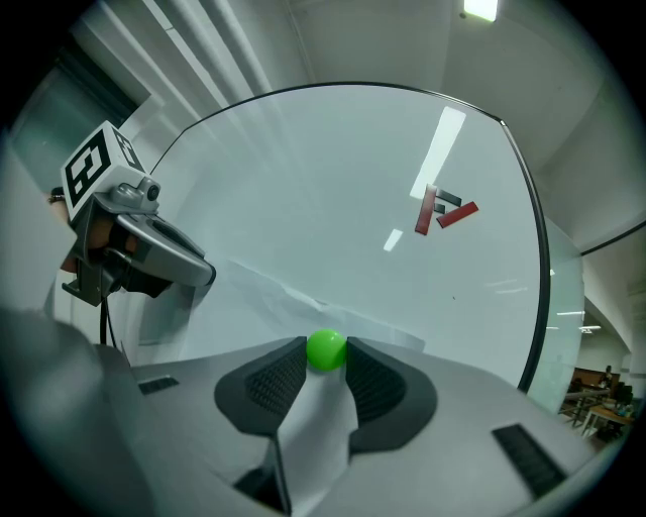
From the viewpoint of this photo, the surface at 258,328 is 113 mm away.
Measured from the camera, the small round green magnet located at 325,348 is 106 mm away.
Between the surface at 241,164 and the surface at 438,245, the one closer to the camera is the surface at 438,245.
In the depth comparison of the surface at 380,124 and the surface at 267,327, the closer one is the surface at 267,327.
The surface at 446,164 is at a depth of 125 mm.
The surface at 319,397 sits 89 mm from the camera.
